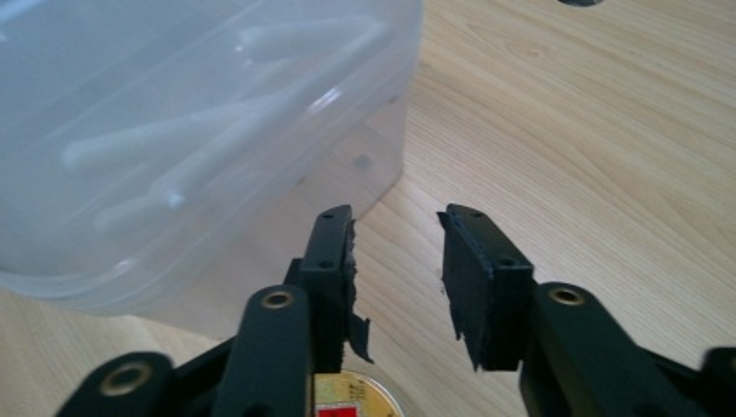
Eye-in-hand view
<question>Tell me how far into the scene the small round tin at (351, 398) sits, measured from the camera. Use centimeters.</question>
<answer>The depth is 18.3 centimetres.</answer>
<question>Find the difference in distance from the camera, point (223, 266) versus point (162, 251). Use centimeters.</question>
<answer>Around 4.2 centimetres deeper.</answer>
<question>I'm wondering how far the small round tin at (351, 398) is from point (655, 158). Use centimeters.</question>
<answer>I'd say 24.6 centimetres.</answer>
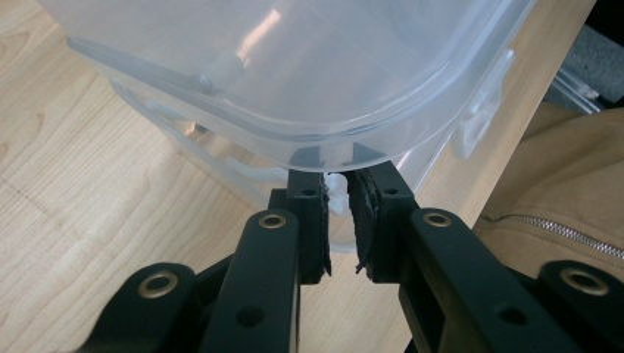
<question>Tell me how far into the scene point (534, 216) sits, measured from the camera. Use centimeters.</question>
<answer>The depth is 26.3 centimetres.</answer>
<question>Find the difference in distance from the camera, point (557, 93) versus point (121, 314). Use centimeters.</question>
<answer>Around 107.0 centimetres deeper.</answer>
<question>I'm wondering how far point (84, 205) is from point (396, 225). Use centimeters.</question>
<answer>I'd say 25.9 centimetres.</answer>
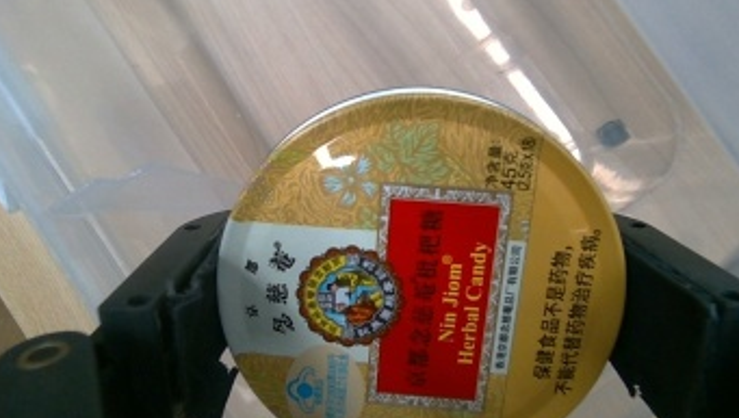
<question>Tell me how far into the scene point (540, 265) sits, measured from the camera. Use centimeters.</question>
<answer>The depth is 6.7 centimetres.</answer>
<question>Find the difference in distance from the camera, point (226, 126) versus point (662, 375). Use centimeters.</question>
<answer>Around 12.8 centimetres deeper.</answer>
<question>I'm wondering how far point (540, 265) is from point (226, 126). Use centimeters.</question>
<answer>I'd say 15.9 centimetres.</answer>
